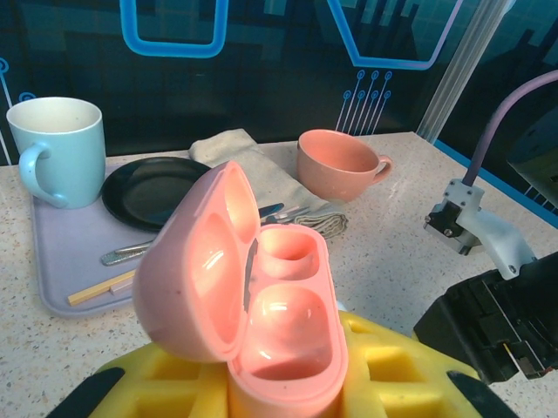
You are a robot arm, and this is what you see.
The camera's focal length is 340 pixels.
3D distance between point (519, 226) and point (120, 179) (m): 0.62
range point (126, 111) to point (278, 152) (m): 0.25
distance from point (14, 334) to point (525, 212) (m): 0.74
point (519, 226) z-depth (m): 0.56
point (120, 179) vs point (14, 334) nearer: point (14, 334)
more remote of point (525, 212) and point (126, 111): point (525, 212)
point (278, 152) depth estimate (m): 0.59
